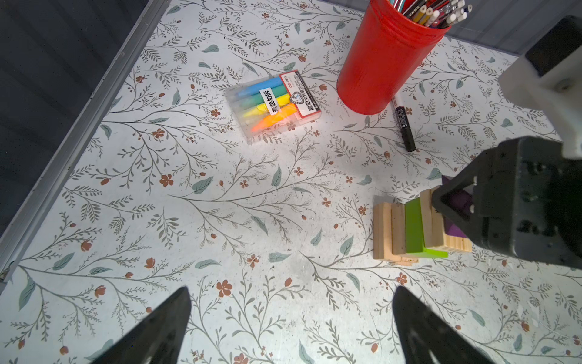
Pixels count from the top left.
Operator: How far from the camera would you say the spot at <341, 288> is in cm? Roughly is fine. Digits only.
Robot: 28
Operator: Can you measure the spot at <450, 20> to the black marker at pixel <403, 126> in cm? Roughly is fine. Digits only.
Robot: 16
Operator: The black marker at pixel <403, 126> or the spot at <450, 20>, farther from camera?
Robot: black marker at pixel <403, 126>
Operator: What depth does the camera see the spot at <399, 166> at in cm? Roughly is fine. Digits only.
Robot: 36
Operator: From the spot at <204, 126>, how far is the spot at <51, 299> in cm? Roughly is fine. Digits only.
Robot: 27
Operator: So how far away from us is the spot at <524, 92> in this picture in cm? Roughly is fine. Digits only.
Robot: 15
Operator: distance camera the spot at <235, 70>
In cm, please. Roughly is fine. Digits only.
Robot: 38
